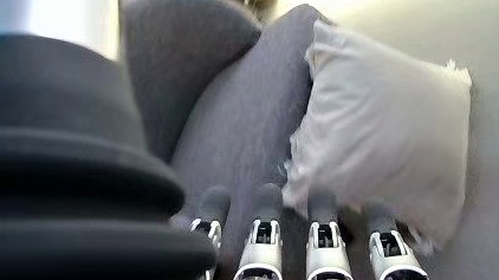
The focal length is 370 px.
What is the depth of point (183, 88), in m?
1.22
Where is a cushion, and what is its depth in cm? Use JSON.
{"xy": [383, 132], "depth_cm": 69.7}
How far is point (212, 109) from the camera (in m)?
1.05
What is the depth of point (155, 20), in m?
1.07
